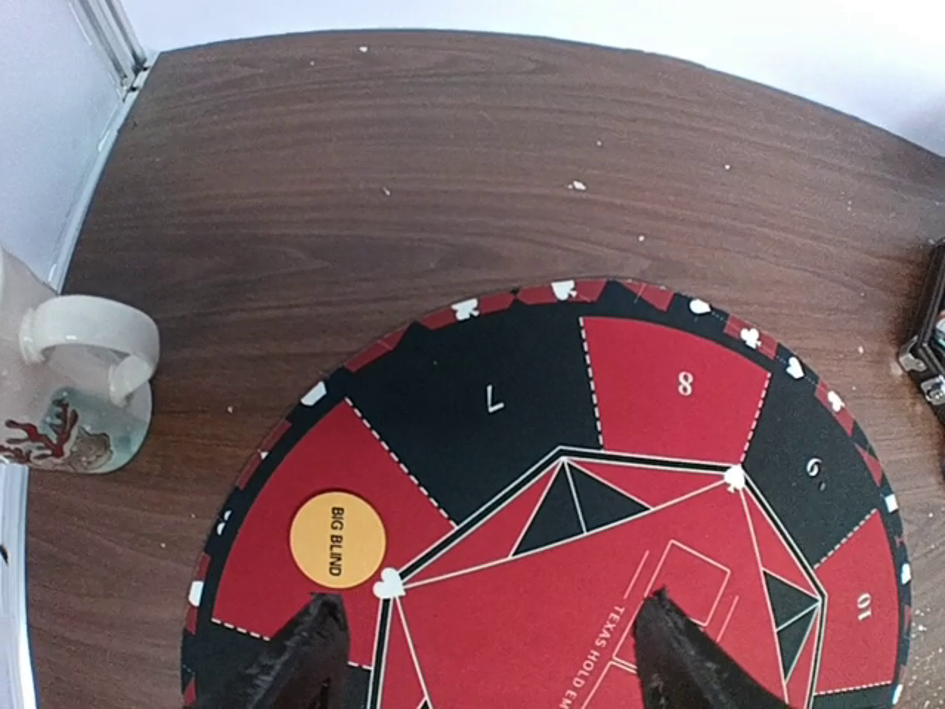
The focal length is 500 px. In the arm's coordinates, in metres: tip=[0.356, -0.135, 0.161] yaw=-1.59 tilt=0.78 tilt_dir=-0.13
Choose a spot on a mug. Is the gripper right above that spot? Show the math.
Mug: at (77, 338)
Where the gripper would land: (461, 573)
Offset right in the image: about -0.140 m
Offset up in the image: about 0.071 m
Image right, in the arm's axes = (cos(yaw), sin(yaw)) = (cos(-1.59), sin(-1.59)) = (-0.019, -1.000)
Image up, in the arm's axes = (-sin(yaw), cos(yaw)) = (1.000, -0.019)
Move = offset right * image right + offset up * image up = -0.140 * (-0.019, -1.000) + 0.071 * (1.000, -0.019) = (0.074, 0.139) m
Target = tip + move = (0.356, -0.135) + (0.074, 0.139) = (0.430, 0.004) m
Distance to move = sqrt(0.074^2 + 0.139^2) = 0.157 m
Lined up (within 0.02 m)? 0.157 >= 0.02, so no
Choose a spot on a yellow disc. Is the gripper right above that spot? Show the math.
Yellow disc: at (335, 535)
Where the gripper would land: (461, 573)
Offset right in the image: about -0.063 m
Offset up in the image: about 0.017 m
Image right, in the arm's axes = (cos(yaw), sin(yaw)) = (cos(-1.59), sin(-1.59)) = (-0.019, -1.000)
Image up, in the arm's axes = (-sin(yaw), cos(yaw)) = (1.000, -0.019)
Move = offset right * image right + offset up * image up = -0.063 * (-0.019, -1.000) + 0.017 * (1.000, -0.019) = (0.018, 0.063) m
Target = tip + move = (0.356, -0.135) + (0.018, 0.063) = (0.374, -0.072) m
Distance to move = sqrt(0.018^2 + 0.063^2) = 0.066 m
Lined up (within 0.02 m)? 0.066 >= 0.02, so no
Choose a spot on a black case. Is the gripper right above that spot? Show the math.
Black case: at (920, 358)
Where the gripper would land: (461, 573)
Offset right in the image: about 0.357 m
Offset up in the image: about 0.126 m
Image right, in the arm's axes = (cos(yaw), sin(yaw)) = (cos(-1.59), sin(-1.59)) = (-0.019, -1.000)
Image up, in the arm's axes = (-sin(yaw), cos(yaw)) = (1.000, -0.019)
Move = offset right * image right + offset up * image up = 0.357 * (-0.019, -1.000) + 0.126 * (1.000, -0.019) = (0.119, -0.359) m
Target = tip + move = (0.356, -0.135) + (0.119, -0.359) = (0.475, -0.494) m
Distance to move = sqrt(0.119^2 + (-0.359)^2) = 0.378 m
Lined up (within 0.02 m)? 0.378 >= 0.02, so no
